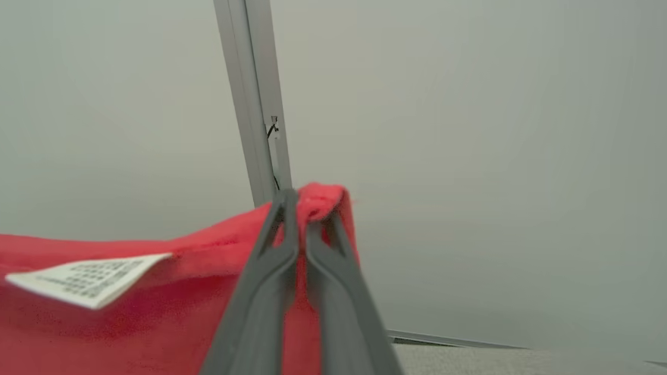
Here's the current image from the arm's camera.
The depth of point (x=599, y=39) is 39.7 centimetres.
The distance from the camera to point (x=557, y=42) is 40.4 centimetres.
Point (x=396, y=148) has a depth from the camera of 49.2 centimetres.
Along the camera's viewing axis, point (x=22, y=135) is 54.1 centimetres out.
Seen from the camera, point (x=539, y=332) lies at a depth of 64.1 centimetres.
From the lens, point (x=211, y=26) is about 43.4 centimetres away.
